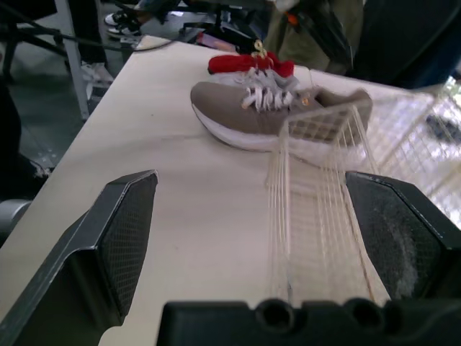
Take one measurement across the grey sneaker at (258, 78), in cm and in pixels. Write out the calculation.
True size ≈ 14.0 cm
Opposite edges: (215, 73), (298, 83)
Size in the image = √((298 - 215)² + (83 - 73)²) = 84 px
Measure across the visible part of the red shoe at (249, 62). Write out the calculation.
True size ≈ 14.8 cm
Opposite edges: (209, 61), (293, 65)
Size in the image = √((293 - 209)² + (65 - 61)²) = 84 px
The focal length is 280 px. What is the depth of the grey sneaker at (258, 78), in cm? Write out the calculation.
Depth = focal length × true size / size in the image = 280 × 14.0 / 84 = 46.7 cm
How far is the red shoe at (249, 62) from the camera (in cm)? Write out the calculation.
Depth = focal length × true size / size in the image = 280 × 14.8 / 84 = 49.3 cm
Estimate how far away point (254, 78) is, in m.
0.44
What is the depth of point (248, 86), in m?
0.43
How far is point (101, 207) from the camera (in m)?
0.07
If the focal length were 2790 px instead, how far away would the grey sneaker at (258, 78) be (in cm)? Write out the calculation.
Depth = focal length × true size / size in the image = 2790 × 14.0 / 84 = 465.0 cm
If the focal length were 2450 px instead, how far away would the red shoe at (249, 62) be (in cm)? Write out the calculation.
Depth = focal length × true size / size in the image = 2450 × 14.8 / 84 = 431.7 cm
